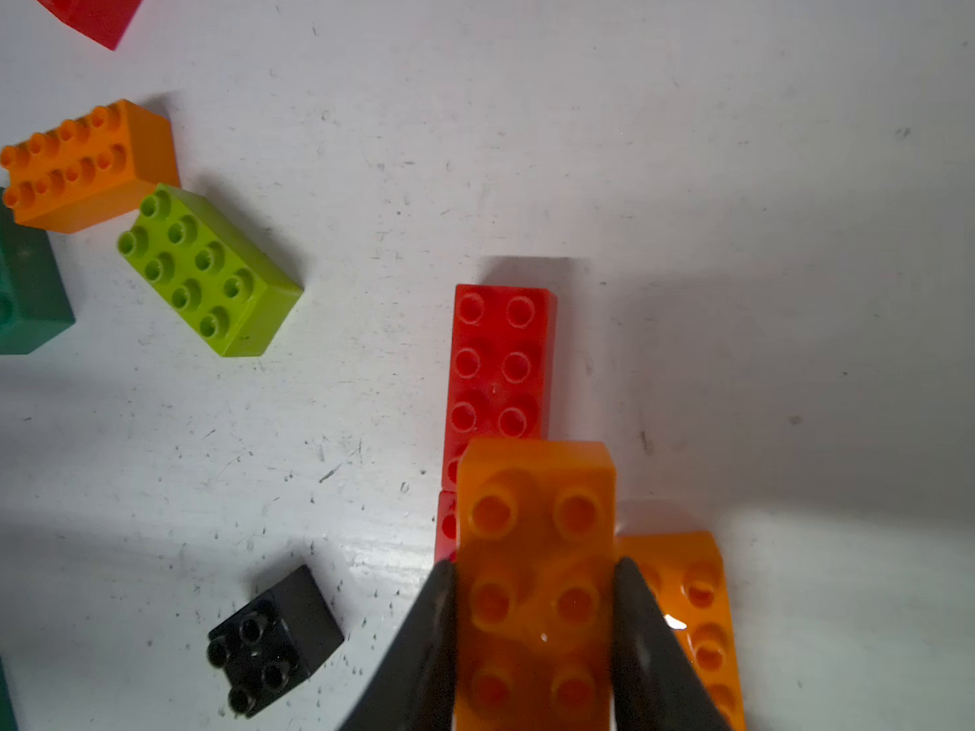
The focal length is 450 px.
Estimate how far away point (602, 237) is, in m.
0.158
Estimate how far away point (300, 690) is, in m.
0.175
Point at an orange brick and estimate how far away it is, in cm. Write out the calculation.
Location: (536, 486)
Edges: (458, 584), (611, 586)
Size in the image = √((611 - 458)² + (586 - 584)²) = 153 px
True size ≈ 3.0 cm
Depth = focal length · true size / size in the image = 450 · 3.0 / 153 = 8.8 cm
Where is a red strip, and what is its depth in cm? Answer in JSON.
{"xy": [501, 360], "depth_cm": 14.5}
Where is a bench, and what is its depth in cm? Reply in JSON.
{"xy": [866, 279], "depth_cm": 14.2}
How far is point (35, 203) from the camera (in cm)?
18.5
